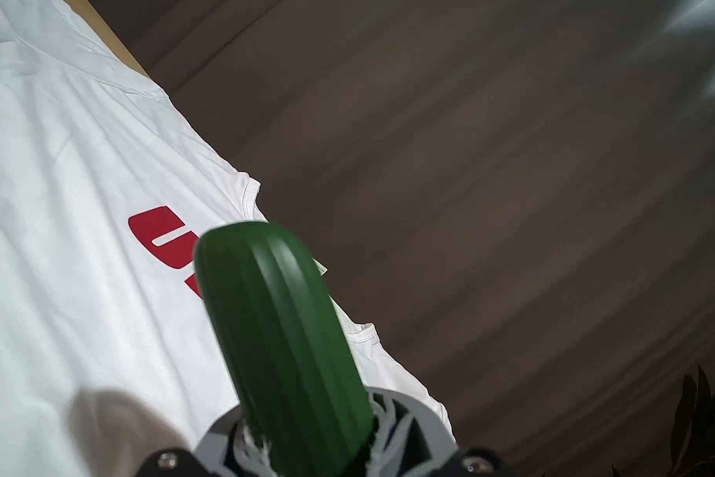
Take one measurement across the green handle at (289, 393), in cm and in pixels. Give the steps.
Real size ~ 3.0 cm
Endpoints: (242, 412), (356, 368)
Apparent size = sqrt((356 - 242)**2 + (412 - 368)**2) = 122 px
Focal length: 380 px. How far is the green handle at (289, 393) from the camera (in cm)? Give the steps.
Distance = focal length * real size / apparent size = 380 * 3.0 / 122 = 9.3 cm
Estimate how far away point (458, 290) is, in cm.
104.2
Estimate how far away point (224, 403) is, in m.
0.161
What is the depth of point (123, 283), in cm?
15.5
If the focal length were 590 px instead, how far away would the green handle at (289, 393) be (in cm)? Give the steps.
Distance = focal length * real size / apparent size = 590 * 3.0 / 122 = 14.5 cm
